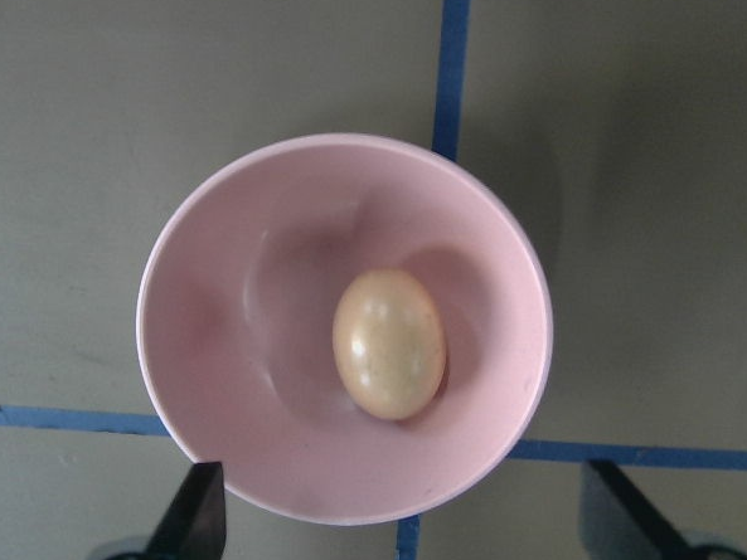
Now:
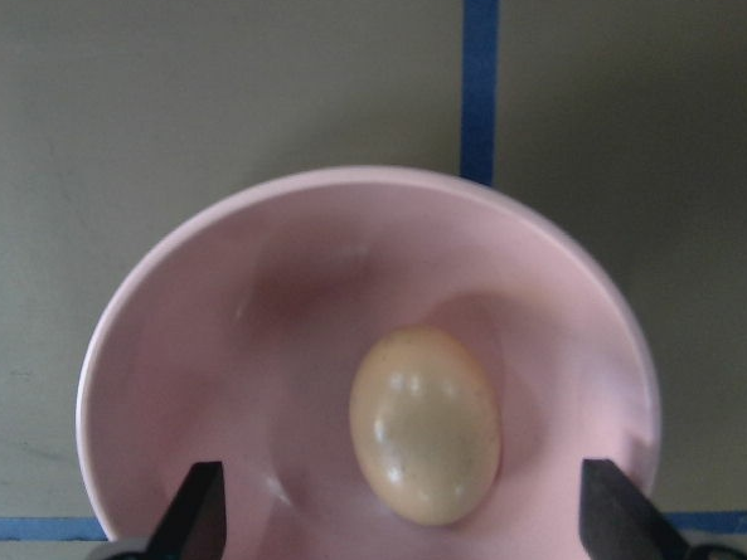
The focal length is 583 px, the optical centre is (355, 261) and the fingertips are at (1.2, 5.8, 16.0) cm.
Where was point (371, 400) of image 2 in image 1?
[350, 320]
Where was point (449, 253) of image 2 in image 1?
[418, 213]
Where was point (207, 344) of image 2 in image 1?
[231, 268]
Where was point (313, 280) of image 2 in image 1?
[314, 227]
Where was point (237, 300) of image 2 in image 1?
[257, 236]
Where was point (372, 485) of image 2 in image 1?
[345, 384]
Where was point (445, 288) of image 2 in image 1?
[414, 242]
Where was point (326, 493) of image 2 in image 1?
[310, 391]
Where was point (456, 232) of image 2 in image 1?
[425, 196]
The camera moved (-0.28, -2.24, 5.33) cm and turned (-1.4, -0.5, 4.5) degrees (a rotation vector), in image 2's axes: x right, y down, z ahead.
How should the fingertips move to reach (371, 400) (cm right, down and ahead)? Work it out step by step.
Match in image 1: (350, 320)
Lens distortion: small
Without the rotation = (350, 320) rotated by (1.4, 0.5, -4.5) degrees = (359, 306)
Shift in y = 306 - 400 = -94 px
Pixels from centre = 306 - 261 = 45 px
Depth = (focal length · move down - pixels from centre · move ahead) / shift = (583 · (-2.24) - 45 · 5.33) / (-94) = (-1305.92 - 239.85) / (-94) = -1545.77 / (-94) = 16.4 cm
Right of the camera = (x - centre x) · depth / focal length = (371 - 355) · 16.4 / 583 = 0.5 cm
Down from the camera = (y - centre y) · depth / focal length = (400 - 261) · 16.4 / 583 = 3.9 cm
From the fingertips = (right, down, depth) - fingertips = (0.5, 3.9, 16.4) - (1.2, 5.8, 16.0) = (-0.7, -1.9, 0.4) cm
Is that point where the fingertips would close? no
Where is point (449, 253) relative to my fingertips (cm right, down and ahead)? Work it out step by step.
Match in image 1: (418, 213)
Lens distortion: small
Without the rotation = (418, 213) rotated by (1.4, 0.5, -4.5) degrees = (419, 194)
Shift in y = 194 - 253 = -59 px
Pixels from centre = 194 - 261 = -67 px
Depth = (focal length · move down - pixels from centre · move ahead) / shift = (583 · (-2.24) - (-67) · 5.33) / (-59) = (-1305.92 - (-357.11)) / (-59) = -948.81 / (-59) = 16.1 cm
Right of the camera = (x - centre x) · depth / focal length = (449 - 355) · 16.1 / 583 = 2.6 cm
Down from the camera = (y - centre y) · depth / focal length = (253 - 261) · 16.1 / 583 = -0.2 cm
From the fingertips = (right, down, depth) - fingertips = (2.6, -0.2, 16.1) - (1.2, 5.8, 16.0) = (1.4, -6.0, 0.1) cm
Is that point where the fingertips would close? no
